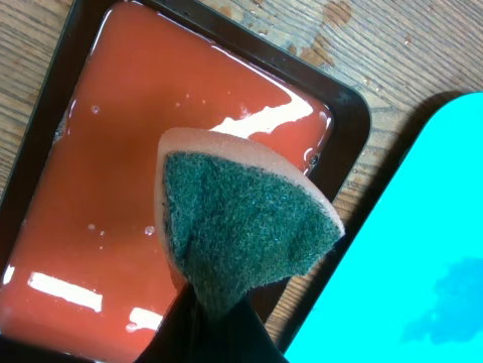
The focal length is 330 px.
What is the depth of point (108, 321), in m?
0.250
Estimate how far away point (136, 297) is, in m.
0.249
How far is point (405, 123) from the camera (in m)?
0.249
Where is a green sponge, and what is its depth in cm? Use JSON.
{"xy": [252, 231], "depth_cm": 8.1}
